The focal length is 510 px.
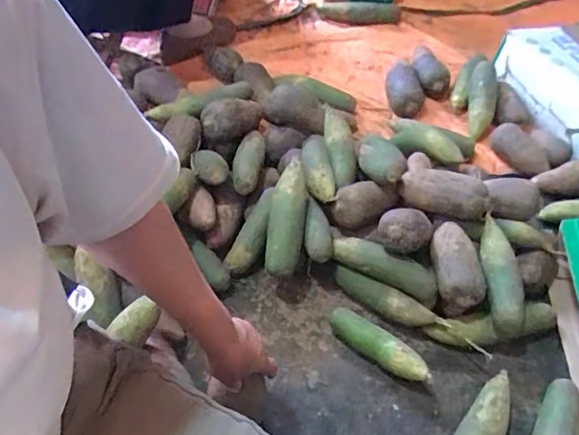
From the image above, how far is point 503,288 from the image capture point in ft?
2.661

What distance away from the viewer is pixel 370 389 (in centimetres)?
76.6

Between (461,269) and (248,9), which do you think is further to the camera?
(248,9)

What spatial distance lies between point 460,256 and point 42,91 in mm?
687

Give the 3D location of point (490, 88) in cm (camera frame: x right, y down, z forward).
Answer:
(43.9, -28.1, 111.3)

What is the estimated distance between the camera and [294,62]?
3.937ft

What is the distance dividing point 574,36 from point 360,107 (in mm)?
526

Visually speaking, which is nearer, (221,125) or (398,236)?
(398,236)

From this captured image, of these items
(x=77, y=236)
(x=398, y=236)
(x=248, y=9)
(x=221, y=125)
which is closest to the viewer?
(x=77, y=236)

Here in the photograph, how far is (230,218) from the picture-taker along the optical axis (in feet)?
2.897

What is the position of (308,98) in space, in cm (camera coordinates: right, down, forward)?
(3.7, -23.7, 100.9)

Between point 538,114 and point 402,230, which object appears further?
point 538,114

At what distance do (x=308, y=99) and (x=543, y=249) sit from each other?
0.509 metres

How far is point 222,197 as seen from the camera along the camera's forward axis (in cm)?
88.3

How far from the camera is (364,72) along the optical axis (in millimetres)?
1209

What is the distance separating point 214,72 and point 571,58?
775 millimetres

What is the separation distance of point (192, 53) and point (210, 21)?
107 millimetres

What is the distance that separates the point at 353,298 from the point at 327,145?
0.287m

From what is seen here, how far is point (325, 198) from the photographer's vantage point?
85.0 cm

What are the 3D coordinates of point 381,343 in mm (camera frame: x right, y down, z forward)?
(142, 193, 779)

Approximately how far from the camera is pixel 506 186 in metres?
0.866

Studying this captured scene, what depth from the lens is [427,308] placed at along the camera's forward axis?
810mm

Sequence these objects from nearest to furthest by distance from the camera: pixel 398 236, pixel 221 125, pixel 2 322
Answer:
pixel 2 322, pixel 398 236, pixel 221 125
